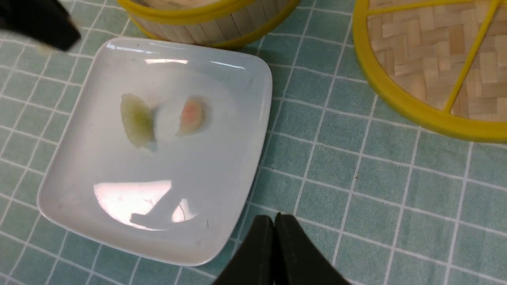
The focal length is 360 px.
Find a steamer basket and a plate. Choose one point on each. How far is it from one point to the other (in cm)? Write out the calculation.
Steamer basket: pixel (210, 27), depth ≈ 39.0 cm
Plate: pixel (158, 166), depth ≈ 40.1 cm
Gap in the image plane ≈ 16.3 cm
Depth gap = 40.1 - 39.0 = 1.1 cm
Straight-line distance = sqrt(gap in the image plane^2 + depth gap^2) = sqrt(16.3^2 + 1.1^2) = 16.3 cm
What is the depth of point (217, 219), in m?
0.366
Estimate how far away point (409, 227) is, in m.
0.327
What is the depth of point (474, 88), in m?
0.328
